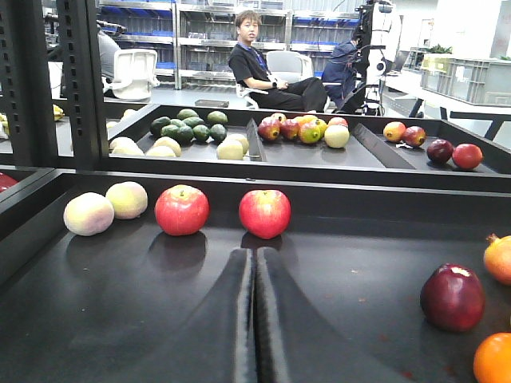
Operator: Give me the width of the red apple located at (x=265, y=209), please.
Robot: 10 centimeters
